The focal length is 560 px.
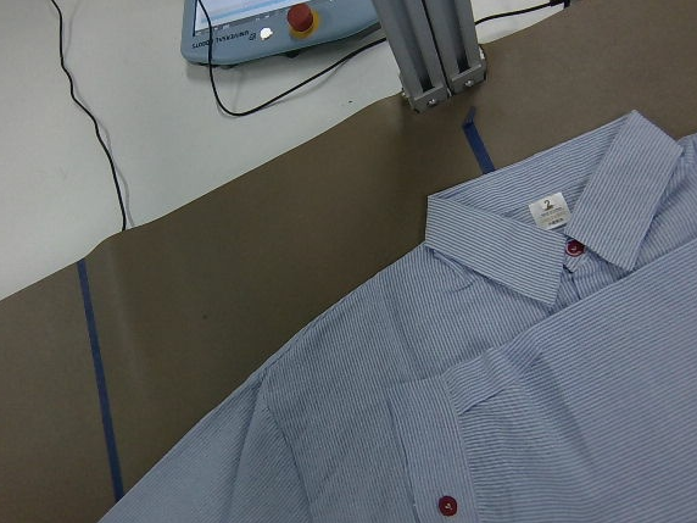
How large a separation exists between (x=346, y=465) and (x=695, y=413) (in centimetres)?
24.1

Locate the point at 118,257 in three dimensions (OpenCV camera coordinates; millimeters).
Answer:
(-227, -4, 554)

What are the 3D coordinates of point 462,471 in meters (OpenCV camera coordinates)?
(0.081, 0.149, 0.404)

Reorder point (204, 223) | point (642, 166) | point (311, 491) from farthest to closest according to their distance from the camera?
point (204, 223), point (311, 491), point (642, 166)

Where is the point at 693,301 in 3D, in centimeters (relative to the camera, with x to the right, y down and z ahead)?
(23.4, 2.7, 38.5)

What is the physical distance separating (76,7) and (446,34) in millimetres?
685

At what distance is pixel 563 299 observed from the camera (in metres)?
0.415

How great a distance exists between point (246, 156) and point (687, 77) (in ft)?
1.465

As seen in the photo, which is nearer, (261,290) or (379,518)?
(379,518)

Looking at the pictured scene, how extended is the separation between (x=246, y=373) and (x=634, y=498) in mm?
298

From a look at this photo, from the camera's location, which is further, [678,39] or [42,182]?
[42,182]

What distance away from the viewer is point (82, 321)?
55.0 centimetres

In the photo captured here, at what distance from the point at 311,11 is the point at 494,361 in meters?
0.437

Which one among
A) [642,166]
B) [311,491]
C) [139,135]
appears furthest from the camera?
[139,135]

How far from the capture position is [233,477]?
0.460 m

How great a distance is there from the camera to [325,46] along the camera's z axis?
2.181 feet

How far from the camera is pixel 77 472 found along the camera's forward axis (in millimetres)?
509

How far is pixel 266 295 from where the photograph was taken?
492 mm

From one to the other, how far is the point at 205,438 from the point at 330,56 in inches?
17.42

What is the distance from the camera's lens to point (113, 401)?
1.689ft

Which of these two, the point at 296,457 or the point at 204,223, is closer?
the point at 296,457

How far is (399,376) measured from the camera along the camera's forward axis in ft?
1.432

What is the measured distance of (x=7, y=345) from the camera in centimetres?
57.3
